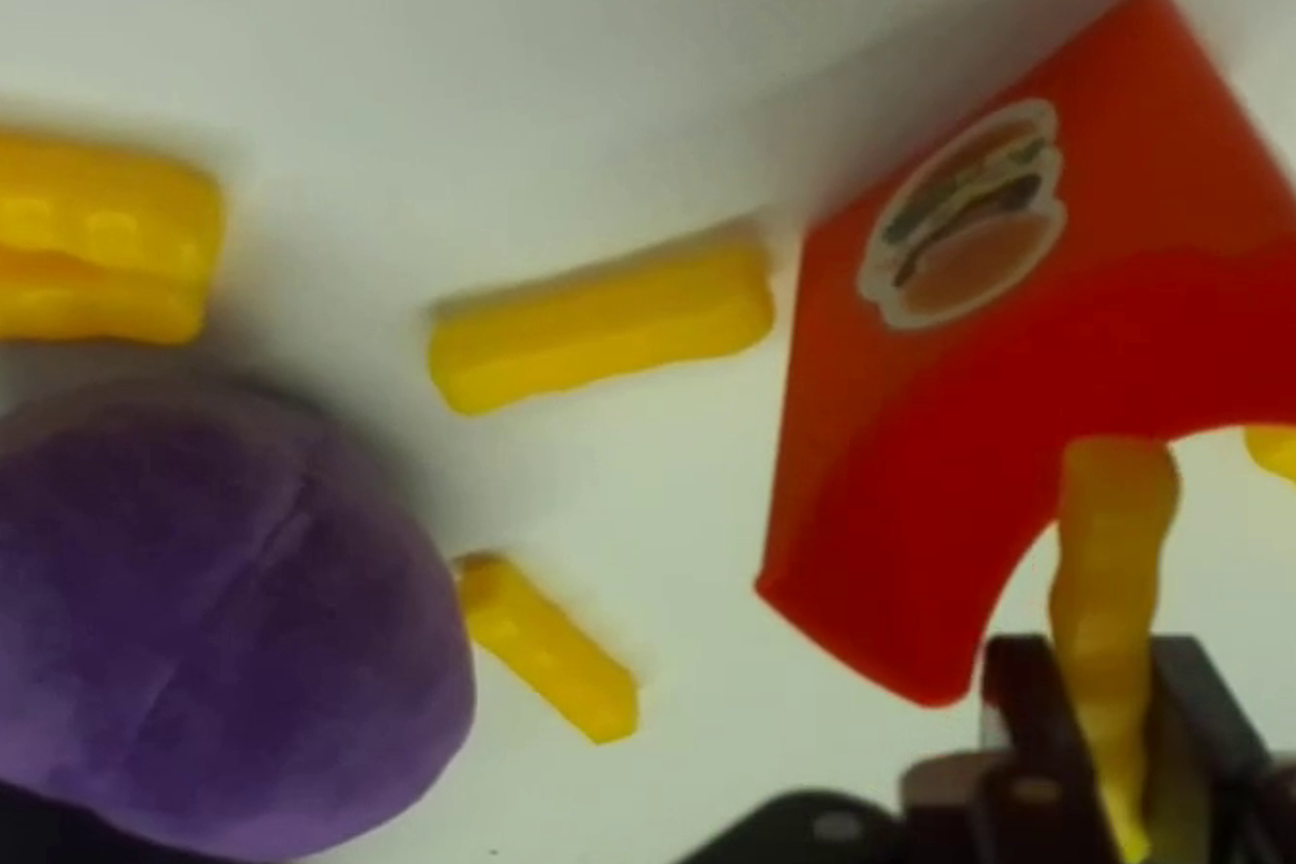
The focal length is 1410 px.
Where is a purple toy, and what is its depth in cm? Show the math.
Position in the image: (162, 595)
Opposite edges: (97, 813), (269, 395)
Apparent size = √((269 − 97)² + (813 − 395)²) = 452 px
Real size ≈ 6.7 cm
Depth = focal length × real size ÷ apparent size = 1410 × 6.7 ÷ 452 = 20.9 cm
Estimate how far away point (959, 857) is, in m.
0.126
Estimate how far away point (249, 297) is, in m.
0.217
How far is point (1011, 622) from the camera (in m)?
0.289
